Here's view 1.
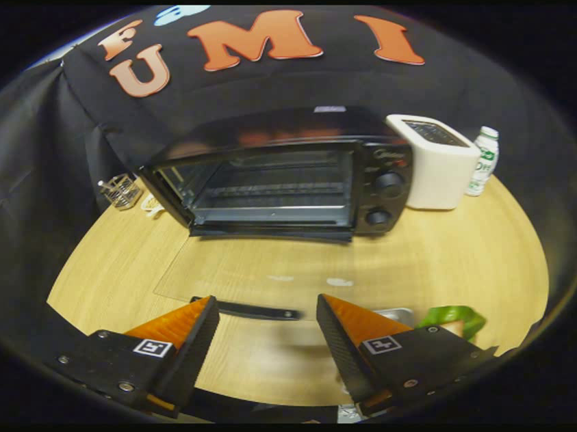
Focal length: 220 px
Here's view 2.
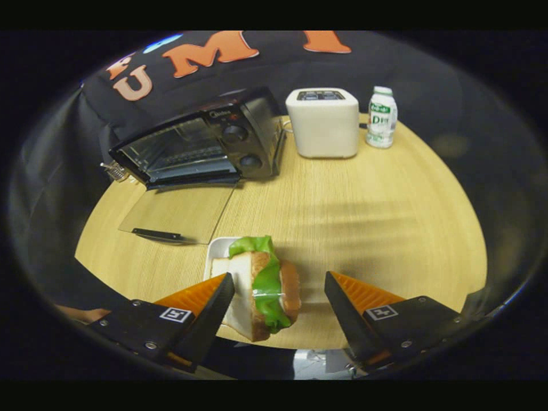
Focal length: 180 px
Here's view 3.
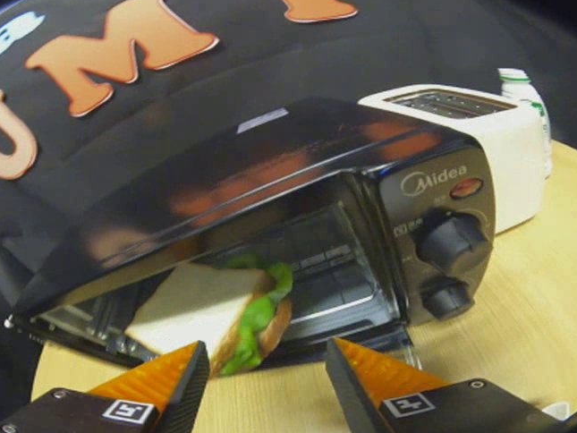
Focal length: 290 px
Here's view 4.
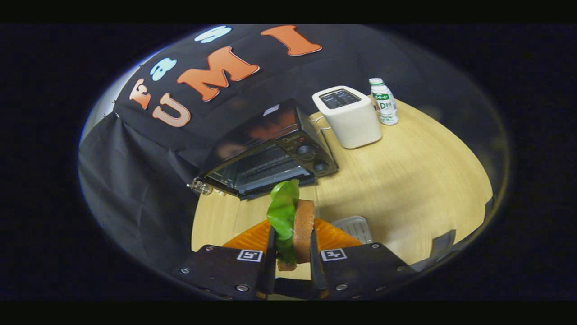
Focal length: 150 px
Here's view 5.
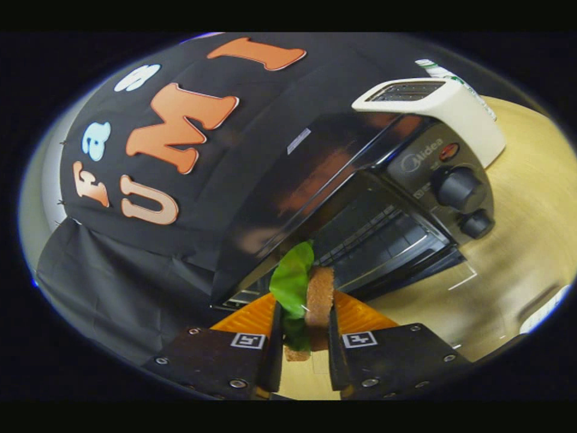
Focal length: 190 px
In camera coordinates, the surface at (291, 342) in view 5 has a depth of 10 centimetres.
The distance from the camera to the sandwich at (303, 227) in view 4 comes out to 11 centimetres.
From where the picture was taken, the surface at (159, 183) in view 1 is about 29 centimetres away.
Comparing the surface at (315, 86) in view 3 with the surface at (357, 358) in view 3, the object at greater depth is the surface at (315, 86) in view 3.
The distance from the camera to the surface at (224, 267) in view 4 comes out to 6 centimetres.
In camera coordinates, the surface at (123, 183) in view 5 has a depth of 39 centimetres.
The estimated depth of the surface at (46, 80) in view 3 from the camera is 30 centimetres.
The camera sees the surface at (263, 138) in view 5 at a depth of 45 centimetres.
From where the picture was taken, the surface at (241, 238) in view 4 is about 10 centimetres away.
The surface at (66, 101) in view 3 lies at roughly 35 centimetres from the camera.
